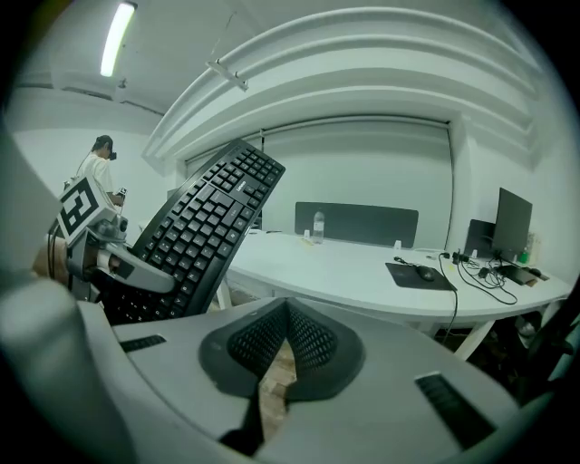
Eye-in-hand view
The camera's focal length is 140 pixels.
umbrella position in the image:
Not visible
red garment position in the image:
Not in this picture
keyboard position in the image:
(205, 223)
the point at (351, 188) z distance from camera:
1.04 m
